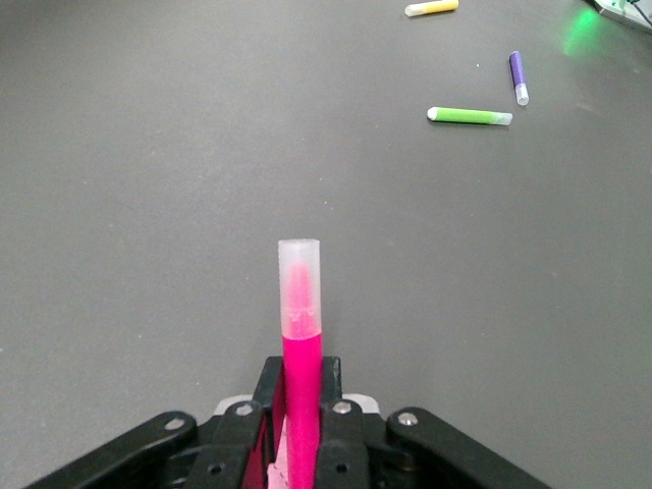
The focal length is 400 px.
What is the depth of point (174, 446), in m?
0.104
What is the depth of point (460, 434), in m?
0.104
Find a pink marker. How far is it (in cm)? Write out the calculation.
Position in the image: (297, 254)
Endpoints: (284, 364), (320, 363)
Size in pixels = sqrt((320 - 284)^2 + (364 - 363)^2) = 36 px
Real size: about 1.4 cm
Depth = focal length * real size / size in pixels = 400 * 1.4 / 36 = 15.6 cm
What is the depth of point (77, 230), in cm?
28.8
